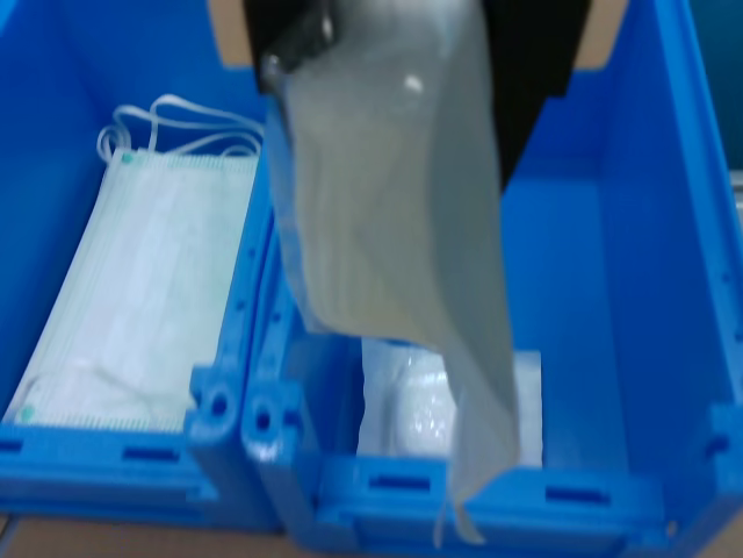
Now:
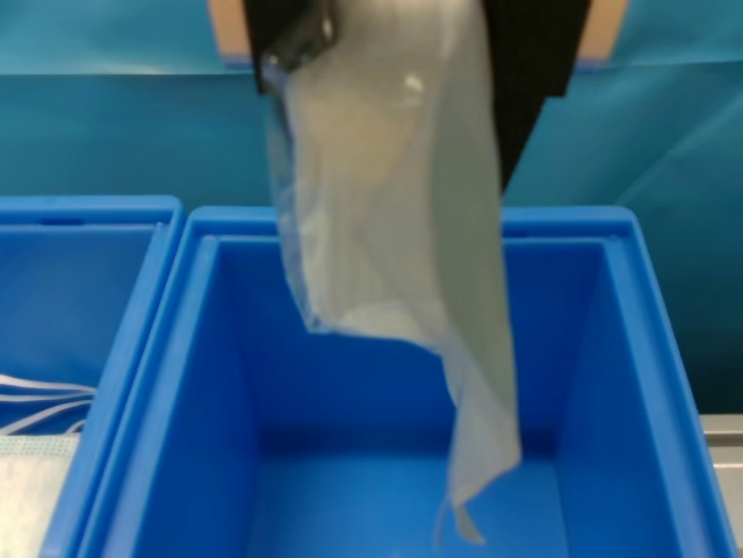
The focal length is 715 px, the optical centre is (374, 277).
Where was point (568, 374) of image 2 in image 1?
[614, 98]
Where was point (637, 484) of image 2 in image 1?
[658, 131]
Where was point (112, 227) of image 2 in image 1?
out of view
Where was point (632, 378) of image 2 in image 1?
[661, 57]
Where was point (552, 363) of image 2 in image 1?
[602, 88]
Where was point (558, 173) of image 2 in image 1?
out of view
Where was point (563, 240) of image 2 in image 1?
out of view
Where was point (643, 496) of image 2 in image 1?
[661, 136]
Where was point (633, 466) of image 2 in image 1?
[656, 122]
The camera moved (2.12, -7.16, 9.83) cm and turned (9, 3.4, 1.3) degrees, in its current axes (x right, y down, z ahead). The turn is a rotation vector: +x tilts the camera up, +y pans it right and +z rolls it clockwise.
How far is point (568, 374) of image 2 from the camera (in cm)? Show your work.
Match in image 1: (614, 98)
Lens distortion: small
Corrected for the turn = (614, 98) rotated by (-9, -3.4, -1.3) degrees = (559, 211)
Shift in y = 211 - 374 = -163 px
Pixels from centre = 211 - 277 = -66 px
Depth = (focal length × move down - pixels from centre × move ahead) / shift = (715 × (-7.16) - (-66) × 9.83) / (-163) = (-5119.4 - (-648.78)) / (-163) = -4470.62 / (-163) = 27.4 cm
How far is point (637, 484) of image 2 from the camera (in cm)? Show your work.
Match in image 1: (658, 131)
Lens distortion: small
Corrected for the turn = (658, 131) rotated by (-9, -3.4, -1.3) degrees = (603, 241)
Shift in y = 241 - 484 = -243 px
Pixels from centre = 241 - 277 = -36 px
Depth = (focal length × move down - pixels from centre × move ahead) / shift = (715 × (-7.16) - (-36) × 9.83) / (-243) = (-5119.4 - (-353.88)) / (-243) = -4765.52 / (-243) = 19.6 cm
